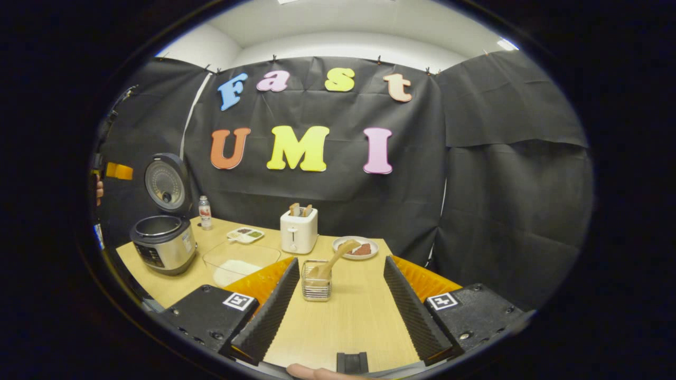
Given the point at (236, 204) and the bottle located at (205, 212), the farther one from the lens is the point at (236, 204).
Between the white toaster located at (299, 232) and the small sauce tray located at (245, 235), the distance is 0.331 m.
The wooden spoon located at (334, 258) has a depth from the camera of 0.404 m.
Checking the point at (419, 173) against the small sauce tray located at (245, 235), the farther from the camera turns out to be the point at (419, 173).
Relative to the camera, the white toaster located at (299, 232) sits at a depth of 0.622 m.
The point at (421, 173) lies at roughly 0.951 m from the camera.
